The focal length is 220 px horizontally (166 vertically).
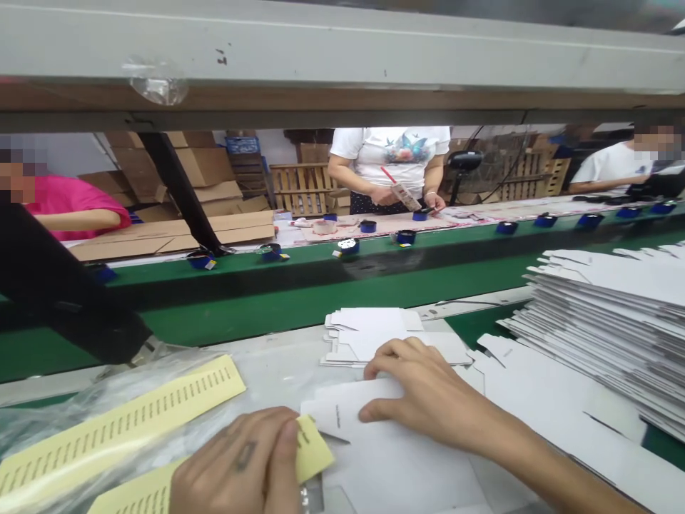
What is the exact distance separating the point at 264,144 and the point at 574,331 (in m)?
3.802

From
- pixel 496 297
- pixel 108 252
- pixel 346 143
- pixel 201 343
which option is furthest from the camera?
pixel 346 143

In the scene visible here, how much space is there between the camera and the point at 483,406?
0.188 meters

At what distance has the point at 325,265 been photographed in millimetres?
626

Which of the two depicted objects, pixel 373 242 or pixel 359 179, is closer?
pixel 373 242

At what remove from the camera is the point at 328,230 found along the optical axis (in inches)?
31.98

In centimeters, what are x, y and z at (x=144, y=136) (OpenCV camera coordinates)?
(-41.2, -33.2, 46.5)

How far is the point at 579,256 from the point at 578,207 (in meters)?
1.144

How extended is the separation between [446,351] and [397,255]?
0.389 metres

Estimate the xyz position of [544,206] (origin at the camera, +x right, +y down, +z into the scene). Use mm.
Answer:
(970, -321, 1087)

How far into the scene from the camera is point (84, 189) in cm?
90.7

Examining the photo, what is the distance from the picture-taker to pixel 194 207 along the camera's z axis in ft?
1.900

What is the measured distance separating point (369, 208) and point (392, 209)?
107 mm

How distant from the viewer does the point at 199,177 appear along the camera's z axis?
6.394 ft

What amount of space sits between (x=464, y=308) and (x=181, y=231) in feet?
3.363

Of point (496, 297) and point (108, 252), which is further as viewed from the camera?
point (108, 252)

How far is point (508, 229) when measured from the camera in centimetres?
80.0

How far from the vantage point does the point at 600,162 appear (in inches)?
53.63

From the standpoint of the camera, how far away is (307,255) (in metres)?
0.672

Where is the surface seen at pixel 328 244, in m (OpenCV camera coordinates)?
(-0.047, -0.056, 0.728)

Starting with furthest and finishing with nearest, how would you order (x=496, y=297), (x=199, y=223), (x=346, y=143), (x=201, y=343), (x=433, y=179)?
(x=433, y=179) → (x=346, y=143) → (x=199, y=223) → (x=496, y=297) → (x=201, y=343)

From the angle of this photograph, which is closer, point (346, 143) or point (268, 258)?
point (268, 258)

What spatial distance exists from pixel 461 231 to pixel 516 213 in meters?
0.398
